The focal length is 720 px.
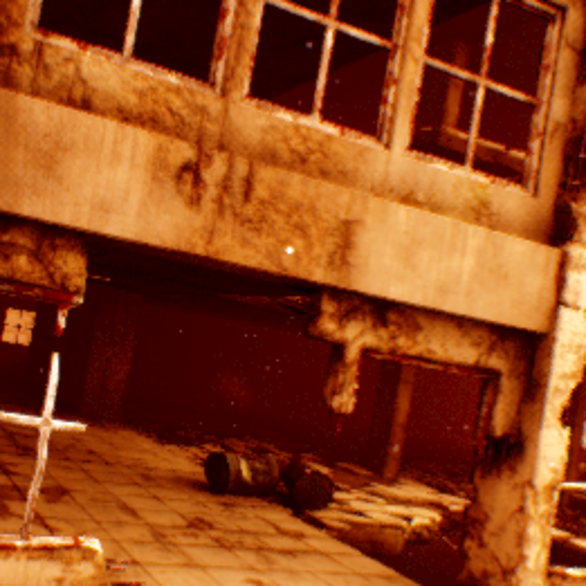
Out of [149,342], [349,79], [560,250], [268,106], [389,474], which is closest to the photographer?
[268,106]

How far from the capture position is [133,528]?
658 cm

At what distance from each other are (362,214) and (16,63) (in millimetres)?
2523

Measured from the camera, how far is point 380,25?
845 cm

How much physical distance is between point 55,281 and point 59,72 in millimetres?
1251

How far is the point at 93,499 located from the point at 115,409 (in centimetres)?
729

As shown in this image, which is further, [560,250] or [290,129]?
[560,250]

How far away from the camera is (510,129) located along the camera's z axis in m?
20.4

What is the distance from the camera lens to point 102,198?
4.18m

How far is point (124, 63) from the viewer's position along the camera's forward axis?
14.5ft

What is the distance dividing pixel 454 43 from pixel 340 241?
38.4ft

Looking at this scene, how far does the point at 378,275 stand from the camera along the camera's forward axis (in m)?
5.32

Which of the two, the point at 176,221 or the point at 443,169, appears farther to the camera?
the point at 443,169

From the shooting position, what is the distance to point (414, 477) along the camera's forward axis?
50.4ft

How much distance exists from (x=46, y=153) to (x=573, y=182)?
14.0 ft

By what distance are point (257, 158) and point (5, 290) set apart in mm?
1897

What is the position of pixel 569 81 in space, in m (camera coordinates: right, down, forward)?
(2.13, -1.70, 6.51)

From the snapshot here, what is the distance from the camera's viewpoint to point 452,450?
23.0 meters

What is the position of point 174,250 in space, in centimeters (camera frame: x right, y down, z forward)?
(-77, -27, 445)

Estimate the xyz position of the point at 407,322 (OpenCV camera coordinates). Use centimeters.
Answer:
(79, 23, 565)

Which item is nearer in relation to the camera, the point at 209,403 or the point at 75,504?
the point at 75,504

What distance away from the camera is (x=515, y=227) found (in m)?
6.21

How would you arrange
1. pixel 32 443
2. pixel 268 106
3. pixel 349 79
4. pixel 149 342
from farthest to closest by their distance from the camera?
pixel 149 342 > pixel 349 79 > pixel 32 443 > pixel 268 106
